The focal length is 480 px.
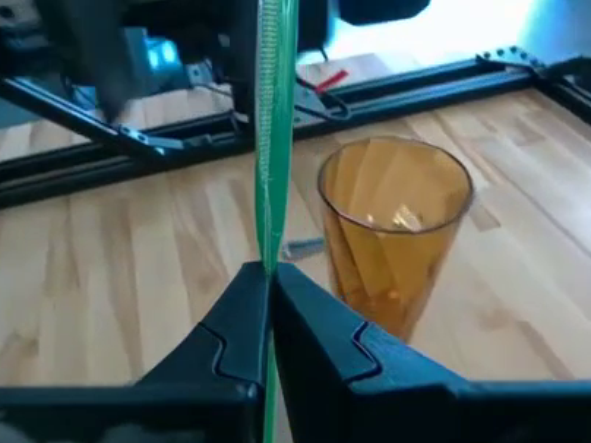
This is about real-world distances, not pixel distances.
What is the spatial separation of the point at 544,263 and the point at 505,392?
1.504ft

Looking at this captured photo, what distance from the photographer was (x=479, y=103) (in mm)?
637

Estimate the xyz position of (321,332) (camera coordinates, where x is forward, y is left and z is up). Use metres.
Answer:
(0.074, -0.004, -0.017)

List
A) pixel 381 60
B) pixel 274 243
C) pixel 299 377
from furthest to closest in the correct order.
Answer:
pixel 381 60, pixel 274 243, pixel 299 377

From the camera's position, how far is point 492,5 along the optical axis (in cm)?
285.9

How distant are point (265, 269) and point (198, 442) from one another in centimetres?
6.7

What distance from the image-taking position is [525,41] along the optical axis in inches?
99.39

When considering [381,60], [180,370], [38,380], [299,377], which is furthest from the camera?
[381,60]

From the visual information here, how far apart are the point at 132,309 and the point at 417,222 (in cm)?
25.7

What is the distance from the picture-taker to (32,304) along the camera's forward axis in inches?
16.73

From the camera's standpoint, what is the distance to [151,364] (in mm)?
380

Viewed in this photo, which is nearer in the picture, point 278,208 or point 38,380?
point 278,208

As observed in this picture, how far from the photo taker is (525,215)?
0.49 meters

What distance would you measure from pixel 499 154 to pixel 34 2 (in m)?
0.51

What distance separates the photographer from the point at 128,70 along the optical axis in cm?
13.3

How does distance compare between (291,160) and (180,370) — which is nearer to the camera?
(180,370)

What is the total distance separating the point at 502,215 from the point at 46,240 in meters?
0.47

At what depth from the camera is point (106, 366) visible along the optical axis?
1.244 feet

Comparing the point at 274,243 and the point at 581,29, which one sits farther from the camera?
the point at 581,29

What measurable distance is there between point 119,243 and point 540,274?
1.295 ft

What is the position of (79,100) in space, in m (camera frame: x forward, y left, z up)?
(0.504, 0.241, 0.136)

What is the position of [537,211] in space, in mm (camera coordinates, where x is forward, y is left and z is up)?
(496, -233, 10)

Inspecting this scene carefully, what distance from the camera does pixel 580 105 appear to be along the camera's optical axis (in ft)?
1.99
